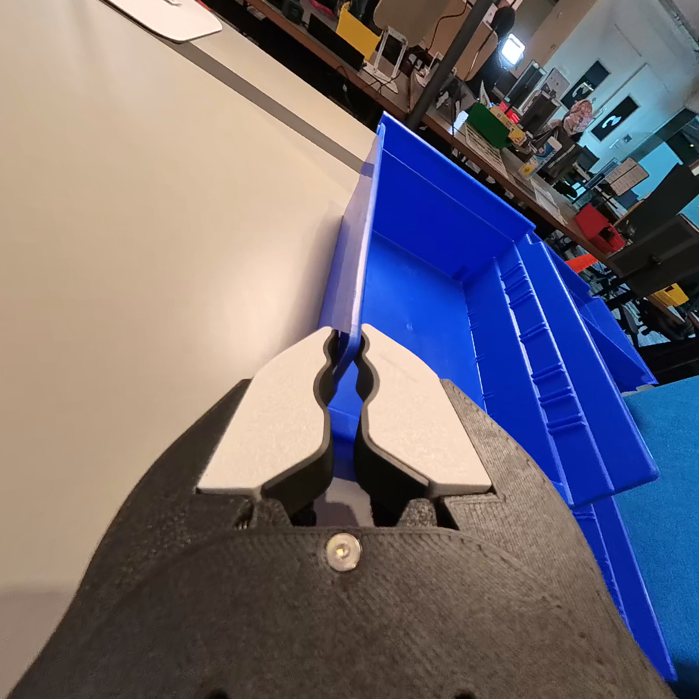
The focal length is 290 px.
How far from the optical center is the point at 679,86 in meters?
4.823

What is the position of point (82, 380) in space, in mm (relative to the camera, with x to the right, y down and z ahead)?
(-134, 15, 147)

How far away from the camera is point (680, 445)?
0.413 meters

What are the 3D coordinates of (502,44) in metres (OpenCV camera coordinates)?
(1.174, -2.347, 2.255)

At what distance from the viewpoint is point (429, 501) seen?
62mm

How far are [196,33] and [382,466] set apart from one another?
0.574 metres

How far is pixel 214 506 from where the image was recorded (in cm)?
6.1

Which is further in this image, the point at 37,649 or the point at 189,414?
the point at 189,414

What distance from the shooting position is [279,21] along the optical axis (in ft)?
3.826

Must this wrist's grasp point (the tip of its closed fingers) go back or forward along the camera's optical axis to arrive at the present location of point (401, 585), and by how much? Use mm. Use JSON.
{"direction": "back", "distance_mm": 98}

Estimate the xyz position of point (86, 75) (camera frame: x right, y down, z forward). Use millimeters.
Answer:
(-226, -235, 252)

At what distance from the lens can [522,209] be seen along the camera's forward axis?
176.8 centimetres

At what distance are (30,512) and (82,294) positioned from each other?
110 millimetres

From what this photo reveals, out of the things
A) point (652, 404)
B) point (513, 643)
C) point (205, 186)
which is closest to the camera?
point (513, 643)

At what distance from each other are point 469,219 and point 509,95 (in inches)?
144.74

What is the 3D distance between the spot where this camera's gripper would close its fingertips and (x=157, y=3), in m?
0.534

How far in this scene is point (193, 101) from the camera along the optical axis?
1.021 ft

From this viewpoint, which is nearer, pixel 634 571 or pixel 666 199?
pixel 634 571

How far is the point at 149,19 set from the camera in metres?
0.339

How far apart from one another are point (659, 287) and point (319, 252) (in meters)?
1.797

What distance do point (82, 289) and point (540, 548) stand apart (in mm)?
231

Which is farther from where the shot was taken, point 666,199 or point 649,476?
point 666,199

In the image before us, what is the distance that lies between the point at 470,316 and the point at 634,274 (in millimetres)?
1599

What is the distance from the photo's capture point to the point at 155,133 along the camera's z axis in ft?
0.849

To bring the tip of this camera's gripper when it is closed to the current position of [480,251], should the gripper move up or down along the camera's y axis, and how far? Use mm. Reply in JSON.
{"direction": "up", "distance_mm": 114}

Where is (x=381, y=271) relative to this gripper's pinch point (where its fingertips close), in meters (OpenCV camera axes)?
(0.036, -0.076, 0.173)

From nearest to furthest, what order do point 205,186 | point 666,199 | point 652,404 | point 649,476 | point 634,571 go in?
1. point 649,476
2. point 205,186
3. point 634,571
4. point 652,404
5. point 666,199
